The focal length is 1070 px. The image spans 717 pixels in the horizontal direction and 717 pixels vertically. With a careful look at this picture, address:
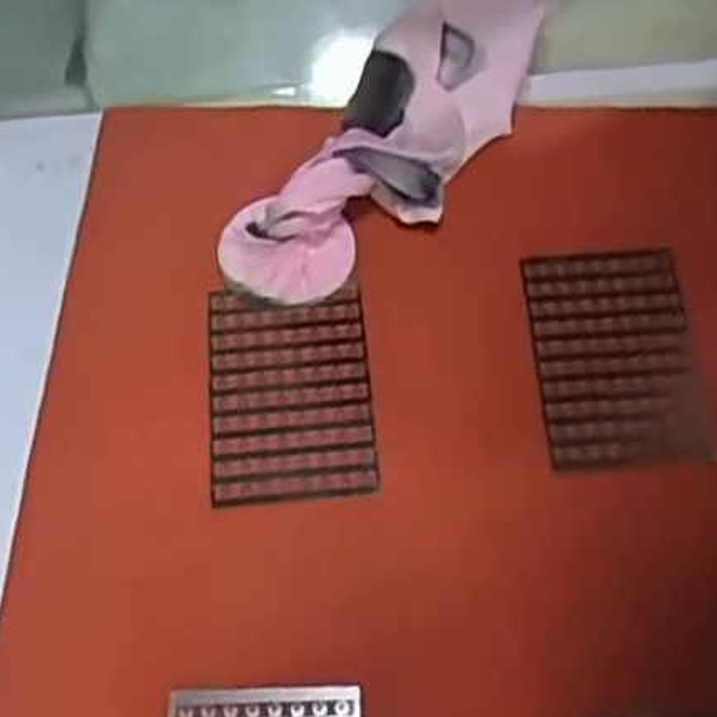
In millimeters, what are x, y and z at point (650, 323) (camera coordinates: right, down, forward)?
(105, -13, 382)

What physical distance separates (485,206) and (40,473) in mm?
194

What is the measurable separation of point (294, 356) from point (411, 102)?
11.8 centimetres

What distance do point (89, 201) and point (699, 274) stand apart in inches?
9.44

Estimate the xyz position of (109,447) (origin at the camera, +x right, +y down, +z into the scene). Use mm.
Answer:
(-87, 31, 375)

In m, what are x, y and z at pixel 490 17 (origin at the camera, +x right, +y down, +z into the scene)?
(0.057, -0.148, 0.457)

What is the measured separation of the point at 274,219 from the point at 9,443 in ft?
0.404

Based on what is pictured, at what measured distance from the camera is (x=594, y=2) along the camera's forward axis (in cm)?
48.7

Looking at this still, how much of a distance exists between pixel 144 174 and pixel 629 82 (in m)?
0.207

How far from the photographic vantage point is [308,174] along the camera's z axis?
378 mm

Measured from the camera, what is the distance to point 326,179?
1.241 feet

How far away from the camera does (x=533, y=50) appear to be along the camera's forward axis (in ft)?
1.497

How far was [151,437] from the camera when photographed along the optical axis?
1.255 feet

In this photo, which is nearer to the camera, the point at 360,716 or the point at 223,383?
the point at 360,716

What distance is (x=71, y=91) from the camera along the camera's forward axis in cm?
47.7

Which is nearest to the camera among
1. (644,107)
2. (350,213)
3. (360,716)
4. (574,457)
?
(360,716)

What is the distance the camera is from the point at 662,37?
46.6cm

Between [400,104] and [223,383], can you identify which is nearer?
[223,383]

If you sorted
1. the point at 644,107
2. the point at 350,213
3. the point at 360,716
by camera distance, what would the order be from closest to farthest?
the point at 360,716
the point at 350,213
the point at 644,107

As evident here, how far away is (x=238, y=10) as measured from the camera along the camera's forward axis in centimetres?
51.5

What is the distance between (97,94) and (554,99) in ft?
0.674

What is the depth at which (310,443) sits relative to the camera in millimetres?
369

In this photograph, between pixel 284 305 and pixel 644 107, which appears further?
pixel 644 107
